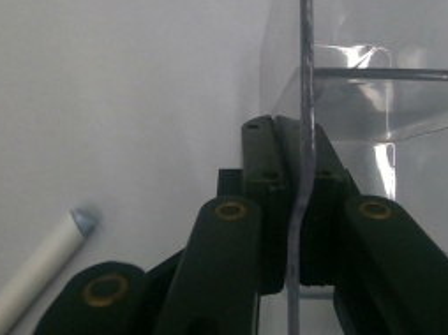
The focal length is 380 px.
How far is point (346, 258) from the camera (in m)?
0.072
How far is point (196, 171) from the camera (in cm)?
17.1
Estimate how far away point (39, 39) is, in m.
0.177
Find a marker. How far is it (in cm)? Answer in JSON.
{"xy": [44, 254], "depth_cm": 15.2}
